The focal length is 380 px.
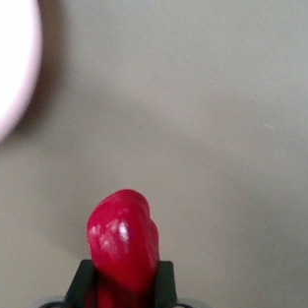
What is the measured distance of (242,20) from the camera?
9.24 inches

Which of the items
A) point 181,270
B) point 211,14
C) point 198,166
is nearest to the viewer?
point 211,14

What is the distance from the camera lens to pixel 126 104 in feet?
0.864

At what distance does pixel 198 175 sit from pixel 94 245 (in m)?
0.139

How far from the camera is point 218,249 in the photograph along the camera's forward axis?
283 mm

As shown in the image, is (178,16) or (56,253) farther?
(56,253)

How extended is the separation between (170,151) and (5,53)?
0.426 ft

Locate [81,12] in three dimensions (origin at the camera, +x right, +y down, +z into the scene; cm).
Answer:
(-4.8, -9.3, 25.0)

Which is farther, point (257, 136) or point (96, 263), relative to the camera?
point (257, 136)

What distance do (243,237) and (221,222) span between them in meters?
0.020

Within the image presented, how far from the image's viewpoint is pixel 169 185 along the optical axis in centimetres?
27.5

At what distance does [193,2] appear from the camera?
237 millimetres

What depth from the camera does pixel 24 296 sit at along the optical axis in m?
0.328

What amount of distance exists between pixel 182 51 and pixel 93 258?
0.152 metres

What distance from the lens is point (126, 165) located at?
0.276 meters

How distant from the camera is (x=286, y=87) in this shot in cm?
24.1

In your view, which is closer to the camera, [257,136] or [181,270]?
[257,136]

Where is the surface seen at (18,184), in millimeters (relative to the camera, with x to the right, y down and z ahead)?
(-106, 24, 297)

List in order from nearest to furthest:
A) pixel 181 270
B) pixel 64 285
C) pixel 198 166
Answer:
pixel 198 166
pixel 181 270
pixel 64 285

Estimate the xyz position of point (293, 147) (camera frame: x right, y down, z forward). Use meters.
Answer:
(0.092, -0.004, 0.251)

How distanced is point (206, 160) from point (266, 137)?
0.141 ft

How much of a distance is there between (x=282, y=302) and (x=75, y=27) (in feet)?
0.816

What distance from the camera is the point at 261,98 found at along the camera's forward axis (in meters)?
0.246
